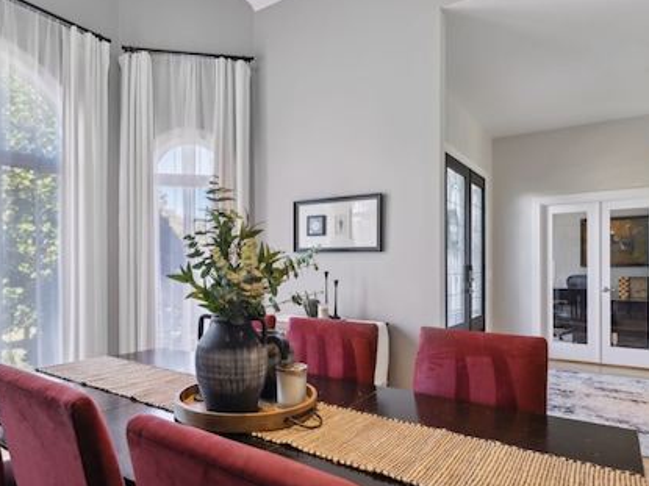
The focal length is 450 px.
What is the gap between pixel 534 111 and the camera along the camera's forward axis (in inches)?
203

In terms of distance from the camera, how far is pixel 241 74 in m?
3.90

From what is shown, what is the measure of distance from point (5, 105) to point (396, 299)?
2915mm

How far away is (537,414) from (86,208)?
3.13m

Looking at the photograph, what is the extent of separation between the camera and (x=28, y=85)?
120 inches

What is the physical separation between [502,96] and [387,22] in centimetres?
190

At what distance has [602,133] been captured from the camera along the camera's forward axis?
5.53m

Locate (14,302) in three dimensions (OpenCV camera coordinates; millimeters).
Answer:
(-2091, 402, 2892)

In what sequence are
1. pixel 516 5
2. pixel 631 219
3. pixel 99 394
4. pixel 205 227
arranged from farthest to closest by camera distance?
pixel 631 219
pixel 205 227
pixel 516 5
pixel 99 394

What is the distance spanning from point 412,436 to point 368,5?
3.12 m

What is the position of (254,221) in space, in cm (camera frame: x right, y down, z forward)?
(-64, -19, 401)

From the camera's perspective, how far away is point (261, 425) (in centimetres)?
121

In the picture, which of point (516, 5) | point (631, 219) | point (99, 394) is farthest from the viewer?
point (631, 219)

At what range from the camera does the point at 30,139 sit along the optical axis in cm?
303

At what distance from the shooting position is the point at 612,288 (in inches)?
213

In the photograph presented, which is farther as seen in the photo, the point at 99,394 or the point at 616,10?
the point at 616,10

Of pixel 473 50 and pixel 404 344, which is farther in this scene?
pixel 473 50

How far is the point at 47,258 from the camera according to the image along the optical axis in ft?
10.1

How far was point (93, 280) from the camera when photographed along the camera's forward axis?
10.7ft

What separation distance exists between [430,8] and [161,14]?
2210mm

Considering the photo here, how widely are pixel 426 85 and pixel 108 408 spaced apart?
106 inches

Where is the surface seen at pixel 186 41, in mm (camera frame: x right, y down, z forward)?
(-1182, -1703, 3896)

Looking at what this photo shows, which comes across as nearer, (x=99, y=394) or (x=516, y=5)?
(x=99, y=394)
